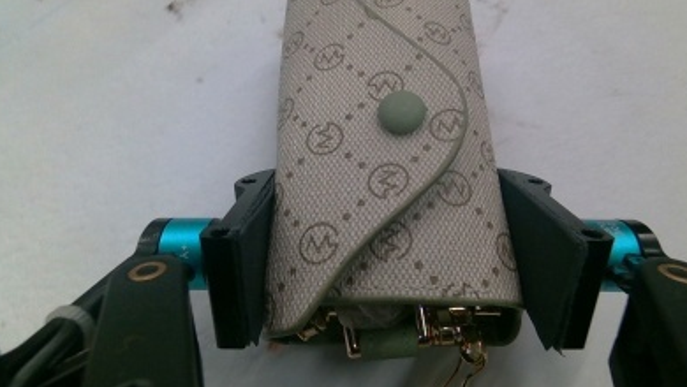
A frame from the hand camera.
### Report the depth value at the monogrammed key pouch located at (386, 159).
~7.4 cm.

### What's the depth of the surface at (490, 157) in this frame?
~8.4 cm.

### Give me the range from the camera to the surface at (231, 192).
~12.0 cm.

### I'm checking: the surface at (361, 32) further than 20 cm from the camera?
No.

